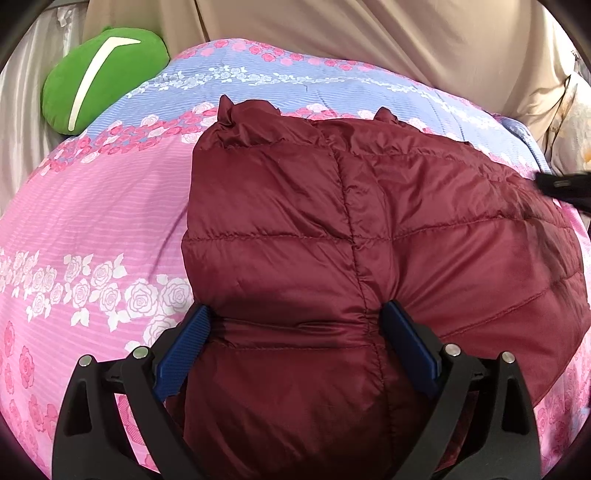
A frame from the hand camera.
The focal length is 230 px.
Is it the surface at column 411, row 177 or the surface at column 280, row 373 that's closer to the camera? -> surface at column 280, row 373
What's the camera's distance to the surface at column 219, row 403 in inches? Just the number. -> 3.4
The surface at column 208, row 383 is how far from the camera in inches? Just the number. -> 3.6
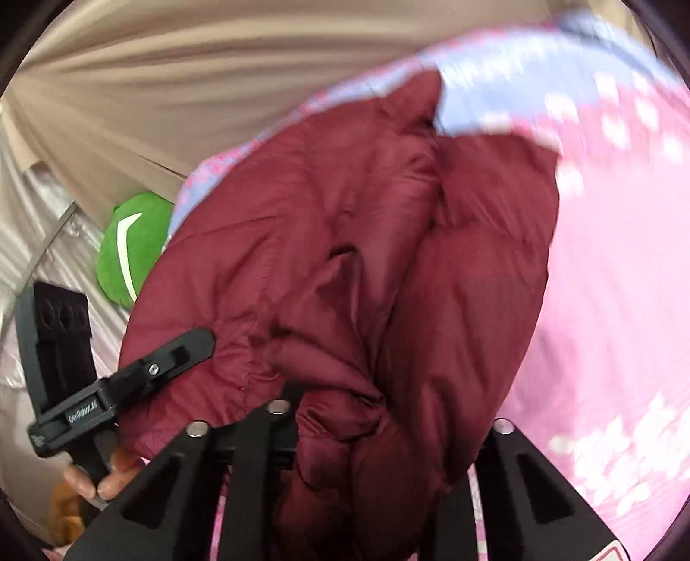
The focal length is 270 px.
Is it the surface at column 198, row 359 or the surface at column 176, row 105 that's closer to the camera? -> surface at column 198, row 359
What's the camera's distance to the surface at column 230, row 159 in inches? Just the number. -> 20.5
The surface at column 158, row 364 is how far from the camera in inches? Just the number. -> 4.0
